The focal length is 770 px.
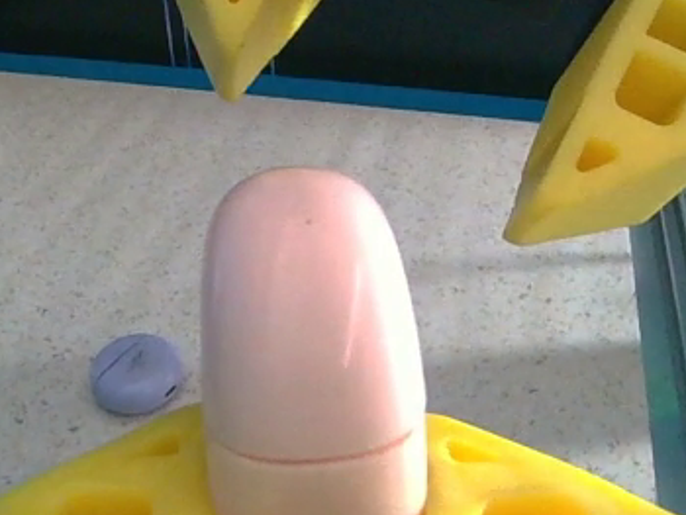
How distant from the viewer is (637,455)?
15.35 inches

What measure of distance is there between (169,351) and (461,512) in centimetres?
37.1

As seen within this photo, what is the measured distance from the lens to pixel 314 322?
0.211ft

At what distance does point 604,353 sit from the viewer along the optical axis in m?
0.44

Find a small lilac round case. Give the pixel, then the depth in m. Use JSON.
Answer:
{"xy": [138, 373], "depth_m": 0.411}

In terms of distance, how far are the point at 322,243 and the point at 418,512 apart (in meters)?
0.02

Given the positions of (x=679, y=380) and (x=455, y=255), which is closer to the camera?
(x=679, y=380)

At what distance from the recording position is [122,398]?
0.40 metres

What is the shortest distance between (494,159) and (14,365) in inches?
14.94

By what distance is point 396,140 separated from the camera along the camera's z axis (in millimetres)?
636

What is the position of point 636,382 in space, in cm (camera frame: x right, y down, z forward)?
(15.8, 6.7, 42.6)

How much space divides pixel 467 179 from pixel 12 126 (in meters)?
0.41

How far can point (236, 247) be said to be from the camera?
0.07m

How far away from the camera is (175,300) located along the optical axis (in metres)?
0.48

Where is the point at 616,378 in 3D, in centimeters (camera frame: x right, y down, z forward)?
(14.8, 6.5, 42.9)

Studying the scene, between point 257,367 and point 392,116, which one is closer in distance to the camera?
point 257,367

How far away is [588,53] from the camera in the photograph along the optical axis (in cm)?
14.1

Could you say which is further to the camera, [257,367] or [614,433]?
[614,433]
